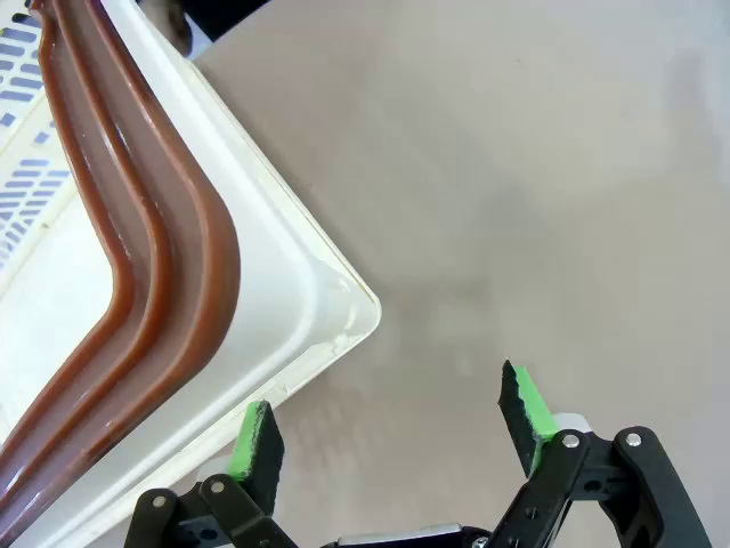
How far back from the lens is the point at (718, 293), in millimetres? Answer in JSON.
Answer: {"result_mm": 214}
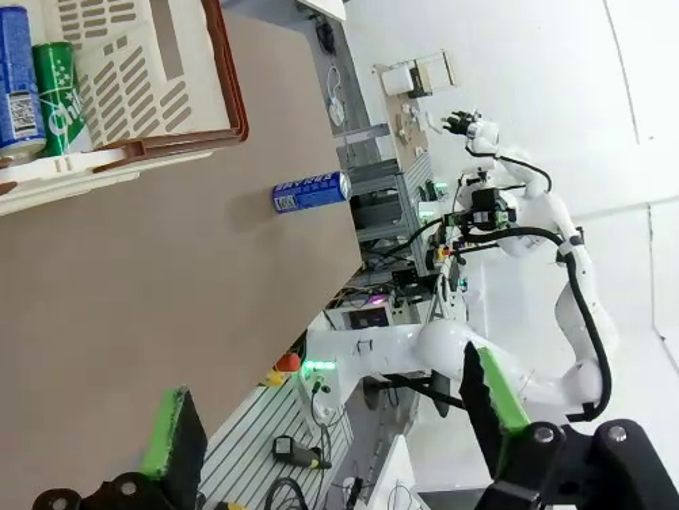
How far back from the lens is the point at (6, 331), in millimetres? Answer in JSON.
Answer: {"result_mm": 350}
